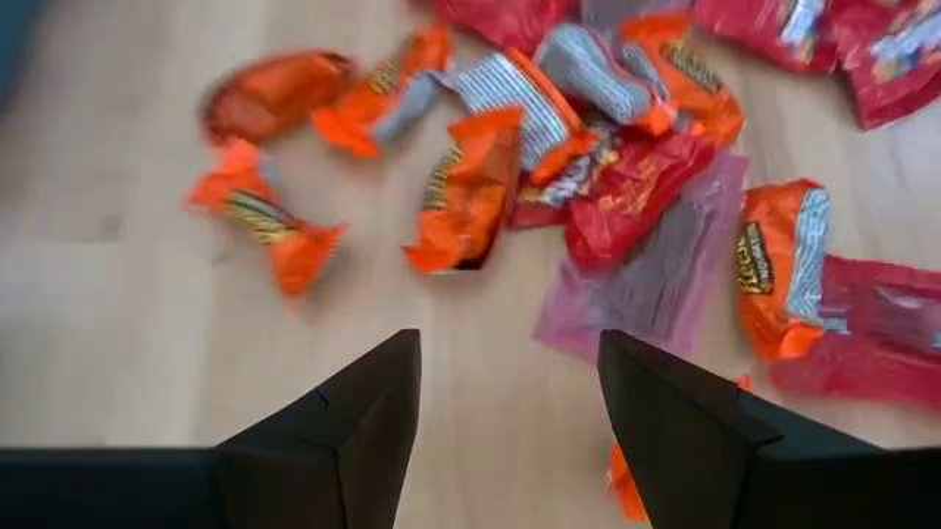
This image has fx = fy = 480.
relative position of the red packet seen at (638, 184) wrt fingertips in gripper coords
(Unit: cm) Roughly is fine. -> right: 6 / up: 2 / forward: 10
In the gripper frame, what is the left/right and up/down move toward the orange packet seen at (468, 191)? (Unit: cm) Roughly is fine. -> left: 1 / up: 2
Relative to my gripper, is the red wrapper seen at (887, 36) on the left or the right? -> right
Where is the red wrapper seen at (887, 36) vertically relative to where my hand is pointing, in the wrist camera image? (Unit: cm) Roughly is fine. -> up: 8
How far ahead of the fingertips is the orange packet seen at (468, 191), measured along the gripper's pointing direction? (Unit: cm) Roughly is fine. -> 9
